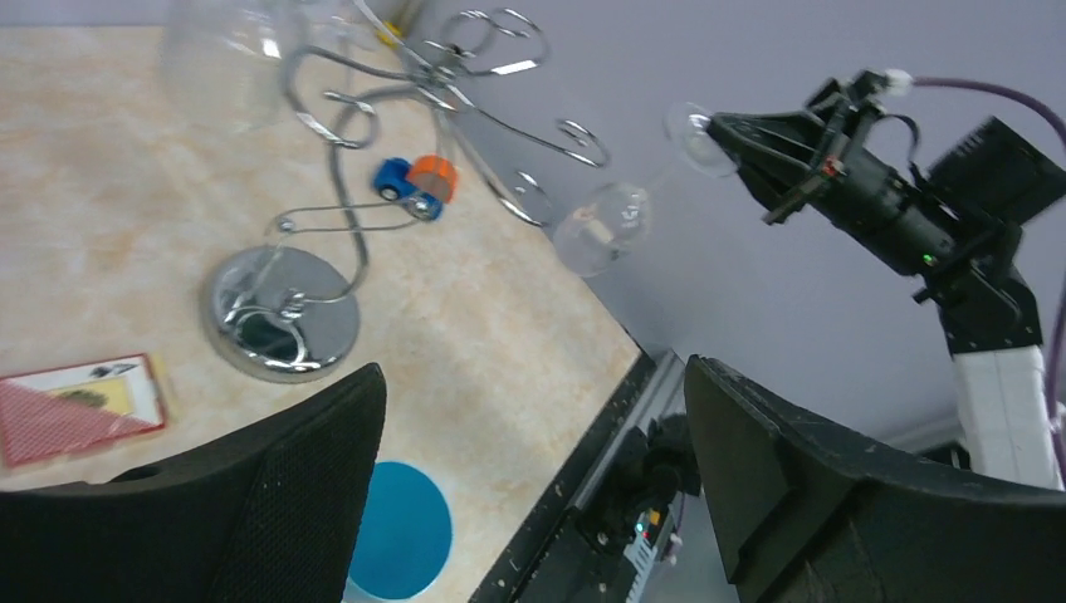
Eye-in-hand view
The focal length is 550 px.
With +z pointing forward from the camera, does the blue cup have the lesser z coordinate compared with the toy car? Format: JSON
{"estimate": "yes"}

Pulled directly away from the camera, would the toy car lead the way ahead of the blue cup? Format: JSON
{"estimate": "yes"}

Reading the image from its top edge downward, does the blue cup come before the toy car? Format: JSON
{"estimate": "no"}

